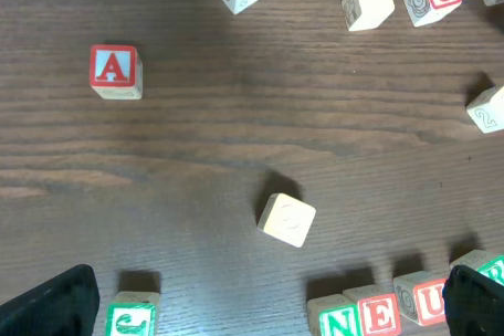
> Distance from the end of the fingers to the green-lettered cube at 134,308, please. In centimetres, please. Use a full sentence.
The gap between the jaw tips and the green-lettered cube at 134,308 is about 17.0 cm.
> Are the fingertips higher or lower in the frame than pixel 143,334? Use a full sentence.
In the frame, the fingertips appear higher than pixel 143,334.
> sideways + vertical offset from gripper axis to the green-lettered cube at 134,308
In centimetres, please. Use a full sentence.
To line the gripper up with the green-lettered cube at 134,308 in its own frame, it should move 8.5 cm left and 11.5 cm down.
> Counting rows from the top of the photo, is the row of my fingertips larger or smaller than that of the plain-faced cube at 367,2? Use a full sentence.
The row number is larger for the fingertips.
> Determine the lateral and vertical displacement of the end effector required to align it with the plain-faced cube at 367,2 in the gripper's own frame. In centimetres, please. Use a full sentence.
To center the plain-faced cube at 367,2 on the tool axis, the gripper moves 8.1 cm right and 5.9 cm up.
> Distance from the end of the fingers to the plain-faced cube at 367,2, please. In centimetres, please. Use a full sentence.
The gap between the jaw tips and the plain-faced cube at 367,2 is about 26.2 cm.
